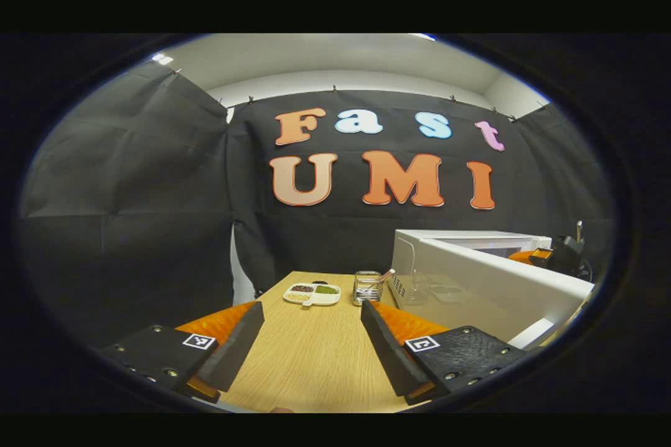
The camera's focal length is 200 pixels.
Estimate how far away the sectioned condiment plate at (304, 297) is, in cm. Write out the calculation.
Actual span ≈ 16.8 cm
Edge pixels: (283, 295), (340, 295)
Span in pixels = 340 - 283 = 57 px
Distance from the camera = focal length · actual span / span in pixels = 200 · 16.8 / 57 = 58.9 cm
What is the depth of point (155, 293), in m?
0.527
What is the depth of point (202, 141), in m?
0.809
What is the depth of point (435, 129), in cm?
73.2
